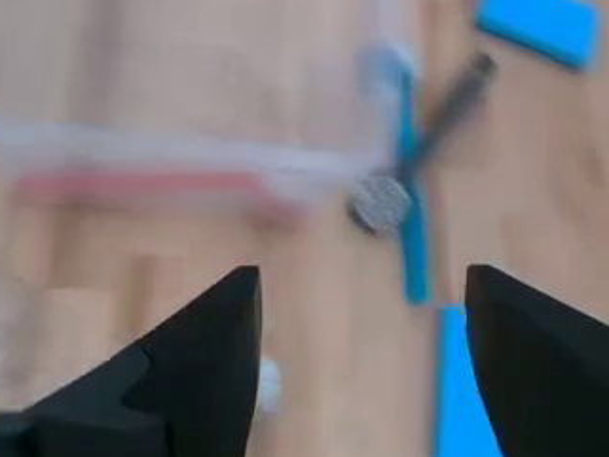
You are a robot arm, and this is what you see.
lens-to-point at (78,194) distance = 0.424 m
the point at (209,143) observed depth = 0.289 m
the point at (378,73) distance from viewpoint = 0.490 m
camera depth of the point at (340,164) = 0.296 m
